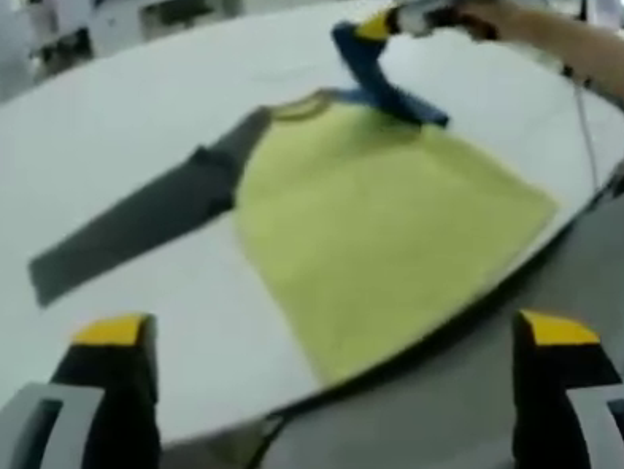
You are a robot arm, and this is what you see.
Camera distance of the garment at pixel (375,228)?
0.376 m

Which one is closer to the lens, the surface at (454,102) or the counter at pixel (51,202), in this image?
The counter at pixel (51,202)

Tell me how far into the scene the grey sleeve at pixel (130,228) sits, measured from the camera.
0.394 m

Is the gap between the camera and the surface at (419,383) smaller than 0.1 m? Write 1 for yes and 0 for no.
0

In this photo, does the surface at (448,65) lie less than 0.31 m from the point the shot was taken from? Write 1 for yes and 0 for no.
0

